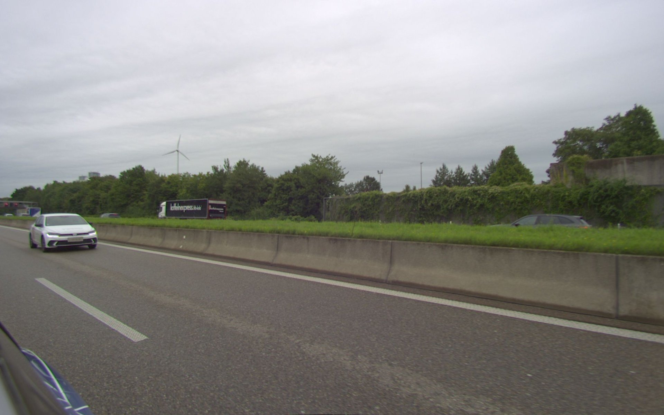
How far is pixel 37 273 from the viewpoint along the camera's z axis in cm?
857

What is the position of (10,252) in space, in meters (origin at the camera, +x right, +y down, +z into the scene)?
(-12.45, 1.77, 13.58)

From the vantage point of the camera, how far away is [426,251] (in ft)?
21.3

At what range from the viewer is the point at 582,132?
132 ft

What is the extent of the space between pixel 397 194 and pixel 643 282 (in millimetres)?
35786

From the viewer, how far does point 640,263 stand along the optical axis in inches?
176

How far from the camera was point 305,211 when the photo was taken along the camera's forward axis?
53325 millimetres

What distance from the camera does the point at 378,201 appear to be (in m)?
41.0

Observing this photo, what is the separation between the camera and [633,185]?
2601cm

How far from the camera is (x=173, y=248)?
41.9ft

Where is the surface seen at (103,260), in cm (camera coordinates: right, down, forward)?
(-707, 166, 1092)

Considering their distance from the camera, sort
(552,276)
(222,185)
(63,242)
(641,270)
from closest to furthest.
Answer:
(641,270) → (552,276) → (63,242) → (222,185)

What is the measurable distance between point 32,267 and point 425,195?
3287 cm

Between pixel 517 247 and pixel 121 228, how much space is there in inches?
693

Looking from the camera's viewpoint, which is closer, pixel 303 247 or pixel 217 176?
pixel 303 247

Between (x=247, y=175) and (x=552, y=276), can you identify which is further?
(x=247, y=175)

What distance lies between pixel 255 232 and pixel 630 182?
100.0ft

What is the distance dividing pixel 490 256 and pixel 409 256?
4.80 feet

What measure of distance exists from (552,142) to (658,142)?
633 inches

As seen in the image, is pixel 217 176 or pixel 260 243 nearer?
pixel 260 243

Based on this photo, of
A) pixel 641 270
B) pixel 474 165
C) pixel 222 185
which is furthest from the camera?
pixel 222 185

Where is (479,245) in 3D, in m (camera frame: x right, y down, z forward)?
(2.61, 0.65, 5.89)

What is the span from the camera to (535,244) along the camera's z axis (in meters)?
5.46
